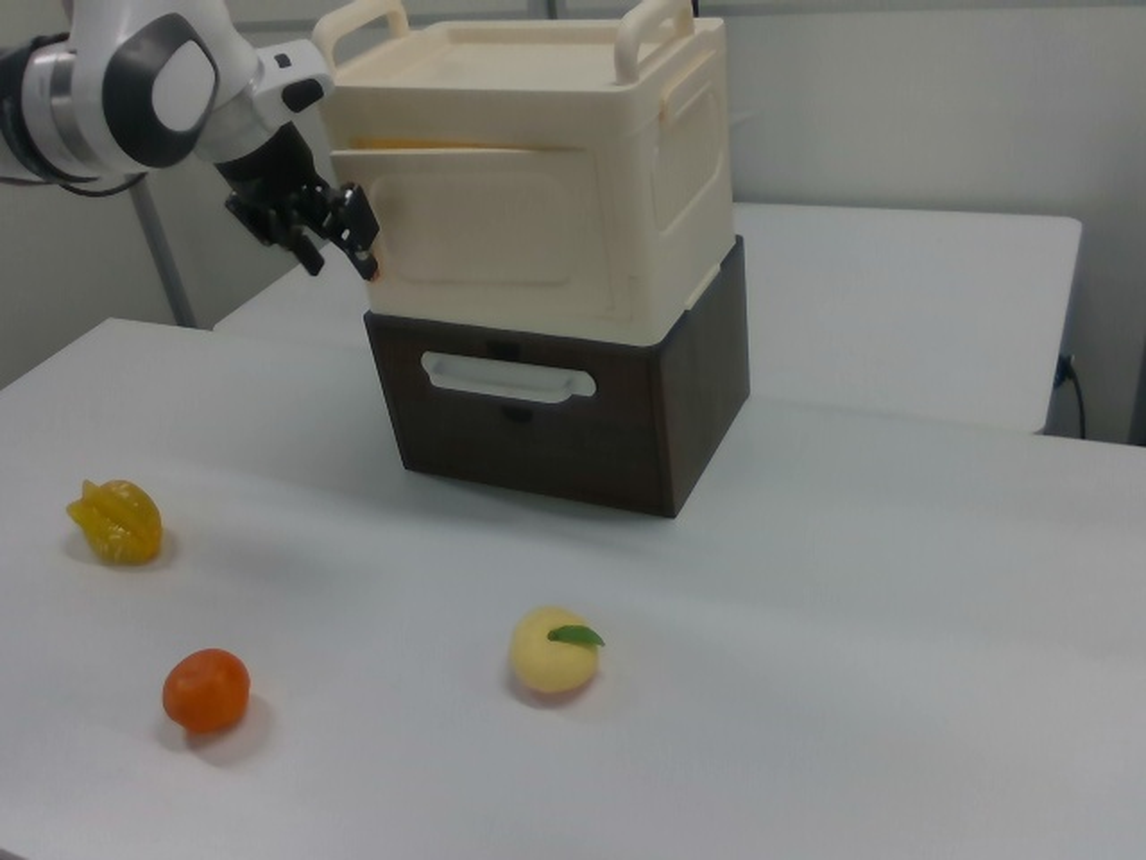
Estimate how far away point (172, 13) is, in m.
0.78
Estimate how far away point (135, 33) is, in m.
0.75
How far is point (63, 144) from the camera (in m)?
0.76
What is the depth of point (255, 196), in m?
0.92
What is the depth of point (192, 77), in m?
0.78
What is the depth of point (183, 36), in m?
0.77
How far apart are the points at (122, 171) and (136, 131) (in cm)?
4.6
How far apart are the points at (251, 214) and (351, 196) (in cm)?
12.2
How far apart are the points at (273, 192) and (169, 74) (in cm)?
17.2
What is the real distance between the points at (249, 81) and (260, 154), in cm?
6.5
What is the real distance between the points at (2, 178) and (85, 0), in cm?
14.5
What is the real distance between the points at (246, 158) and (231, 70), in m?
0.08
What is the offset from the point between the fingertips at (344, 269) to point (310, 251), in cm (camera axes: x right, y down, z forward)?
-3.2, -1.7, -0.3
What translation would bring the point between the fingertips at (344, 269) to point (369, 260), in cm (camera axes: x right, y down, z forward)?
3.0, -0.3, -3.3
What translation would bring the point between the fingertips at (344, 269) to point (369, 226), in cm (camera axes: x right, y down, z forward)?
3.6, -3.0, -6.2
